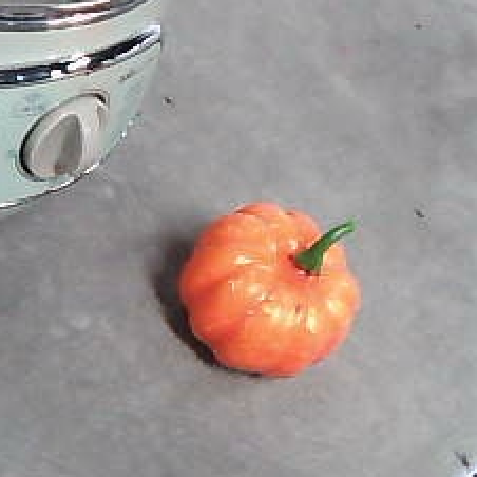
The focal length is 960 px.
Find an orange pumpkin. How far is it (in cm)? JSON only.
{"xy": [269, 290], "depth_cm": 42.9}
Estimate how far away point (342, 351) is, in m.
0.49
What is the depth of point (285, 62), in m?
0.60
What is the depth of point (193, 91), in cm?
55.2
